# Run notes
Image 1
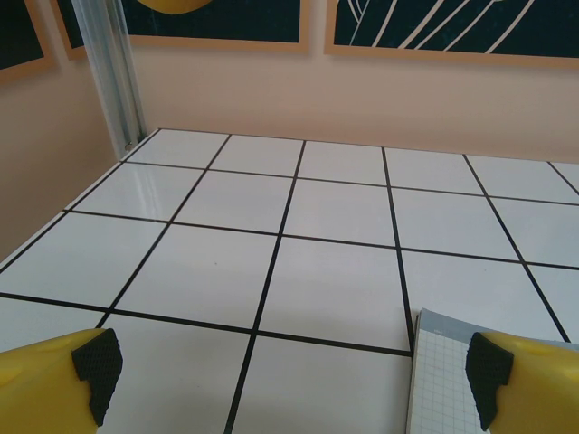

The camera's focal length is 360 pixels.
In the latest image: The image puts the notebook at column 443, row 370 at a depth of 203 mm.
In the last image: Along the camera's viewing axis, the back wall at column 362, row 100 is 447 mm out.
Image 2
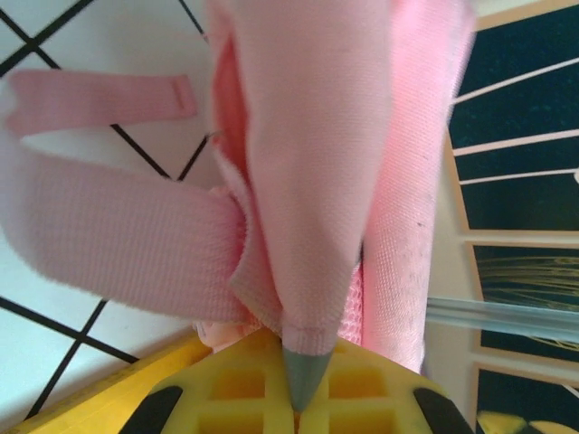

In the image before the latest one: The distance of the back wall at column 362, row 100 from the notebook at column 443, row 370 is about 339 mm.
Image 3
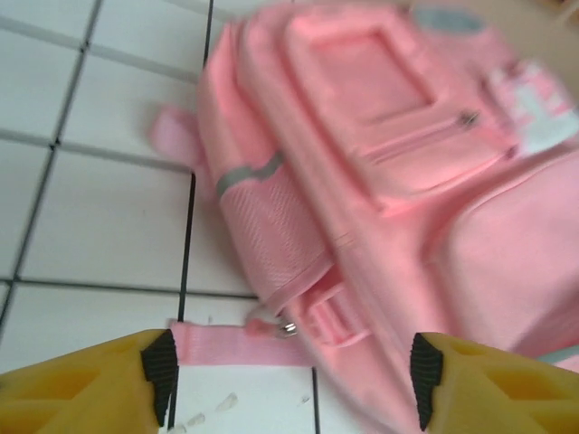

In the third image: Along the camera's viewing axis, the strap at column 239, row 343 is 250 mm out.
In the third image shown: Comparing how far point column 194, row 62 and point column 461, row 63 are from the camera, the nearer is point column 461, row 63.
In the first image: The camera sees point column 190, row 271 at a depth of 270 mm.
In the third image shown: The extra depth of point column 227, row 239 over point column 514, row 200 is 49 mm.
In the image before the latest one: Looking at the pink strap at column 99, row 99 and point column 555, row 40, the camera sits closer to the pink strap at column 99, row 99.
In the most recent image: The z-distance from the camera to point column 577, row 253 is 249 mm.
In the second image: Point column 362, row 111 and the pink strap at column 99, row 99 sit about 171 mm from each other.
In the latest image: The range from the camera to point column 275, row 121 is 229 mm.
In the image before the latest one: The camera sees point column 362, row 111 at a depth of 67 mm.
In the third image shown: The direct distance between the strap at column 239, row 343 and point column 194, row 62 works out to 261 mm.
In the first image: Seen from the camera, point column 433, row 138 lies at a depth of 459 mm.
